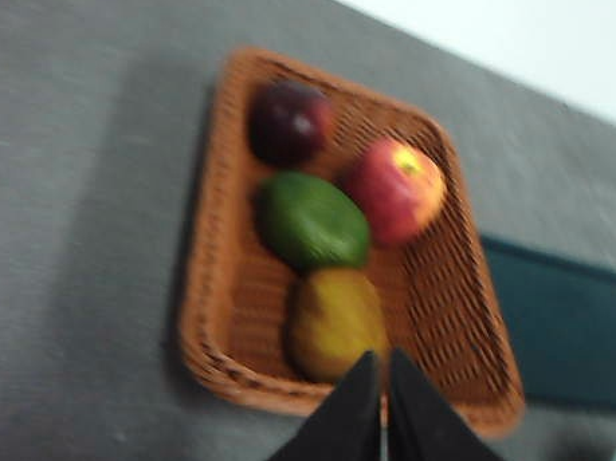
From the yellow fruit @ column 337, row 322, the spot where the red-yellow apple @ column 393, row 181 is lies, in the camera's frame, 32mm right, 82mm up and 80mm forward.
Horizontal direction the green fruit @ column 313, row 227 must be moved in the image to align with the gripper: right.
